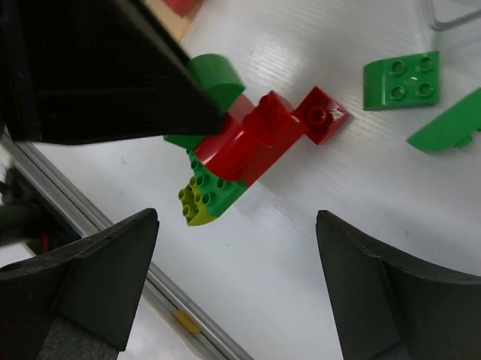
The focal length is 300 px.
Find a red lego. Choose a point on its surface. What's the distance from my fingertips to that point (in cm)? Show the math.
Where the fingertips would meet: at (235, 215), depth ≈ 14.9 cm
Red lego: at (323, 115), depth ≈ 22.0 cm
Forward = object depth − fingertip depth = 22.0 − 14.9 = 7.1 cm
Right of the fingertips ≈ 6.3 cm
Down from the fingertips ≈ -6.5 cm
Straight-line distance = √(forward² + right² + down²) = √(7.1² + 6.3² + (-6.5)²) = 11.5 cm
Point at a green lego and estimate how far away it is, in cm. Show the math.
Pixel: (403, 82)
Edge pixels: (399, 57), (403, 106)
Size in pixels = √((403 − 399)² + (106 − 57)²) = 49 px
Physical size ≈ 3.2 cm
Distance = focal length × physical size ÷ size in pixels = 300 × 3.2 ÷ 49 = 19.6 cm
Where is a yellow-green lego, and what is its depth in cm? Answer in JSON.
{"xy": [194, 211], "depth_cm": 21.4}
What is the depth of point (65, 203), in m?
0.410
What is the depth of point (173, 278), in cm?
33.7
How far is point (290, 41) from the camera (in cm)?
24.5
